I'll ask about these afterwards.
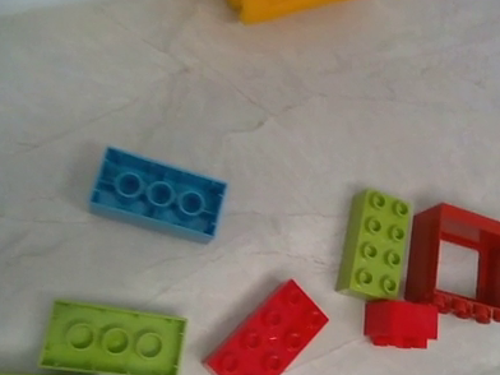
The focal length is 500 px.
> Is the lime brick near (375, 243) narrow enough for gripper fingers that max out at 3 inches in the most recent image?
yes
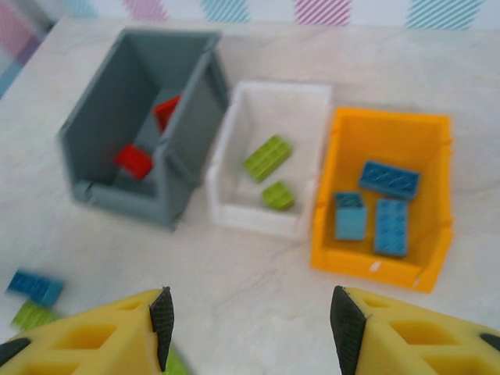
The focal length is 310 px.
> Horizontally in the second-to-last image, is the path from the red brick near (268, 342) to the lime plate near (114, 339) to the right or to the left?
left
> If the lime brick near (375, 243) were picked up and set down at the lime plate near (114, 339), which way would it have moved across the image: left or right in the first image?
left
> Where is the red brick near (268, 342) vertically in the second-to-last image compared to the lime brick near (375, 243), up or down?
down
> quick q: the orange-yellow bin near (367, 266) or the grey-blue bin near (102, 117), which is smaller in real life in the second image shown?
orange-yellow bin
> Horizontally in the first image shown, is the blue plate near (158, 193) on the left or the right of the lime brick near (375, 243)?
left
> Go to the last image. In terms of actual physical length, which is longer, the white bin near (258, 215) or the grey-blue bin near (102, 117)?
grey-blue bin
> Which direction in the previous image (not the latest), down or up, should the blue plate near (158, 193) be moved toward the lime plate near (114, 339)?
down
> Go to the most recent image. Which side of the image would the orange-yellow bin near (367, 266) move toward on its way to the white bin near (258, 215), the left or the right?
left
